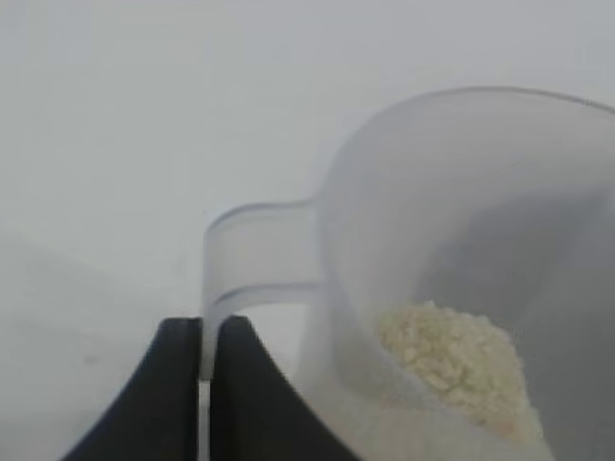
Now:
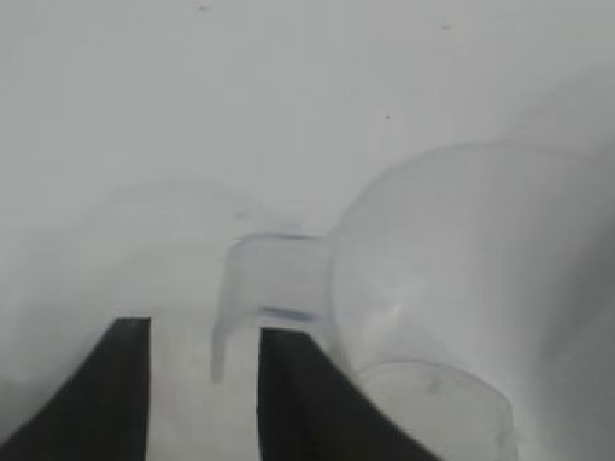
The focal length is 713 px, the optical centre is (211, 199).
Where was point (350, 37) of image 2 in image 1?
[152, 156]
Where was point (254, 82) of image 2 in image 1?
[69, 216]
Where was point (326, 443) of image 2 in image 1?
on the gripper
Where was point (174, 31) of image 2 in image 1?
out of view
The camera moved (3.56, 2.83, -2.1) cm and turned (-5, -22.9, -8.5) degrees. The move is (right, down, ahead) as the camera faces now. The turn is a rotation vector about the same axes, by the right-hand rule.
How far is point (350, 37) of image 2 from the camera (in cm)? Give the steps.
In image 1: (152, 156)
Lens distortion: small
Without the rotation = (152, 156) rotated by (5, 22.9, 8.5) degrees = (458, 102)
Shift in x = 458 - 350 = 108 px
Pixels from centre = 458 - 211 = 247 px
Depth = (focal length * move right - pixels from centre * move ahead) / shift = (713 * 3.56 - 247 * (-2.1)) / 108 = (2538.28 - (-518.7)) / 108 = 3056.98 / 108 = 28.3 cm
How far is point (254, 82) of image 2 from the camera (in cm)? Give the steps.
In image 1: (69, 216)
Lens distortion: small
Without the rotation = (69, 216) rotated by (5, 22.9, 8.5) degrees = (361, 153)
Shift in x = 361 - 254 = 107 px
Pixels from centre = 361 - 211 = 150 px
Depth = (focal length * move right - pixels from centre * move ahead) / shift = (713 * 3.56 - 150 * (-2.1)) / 107 = (2538.28 - (-315)) / 107 = 2853.28 / 107 = 26.7 cm
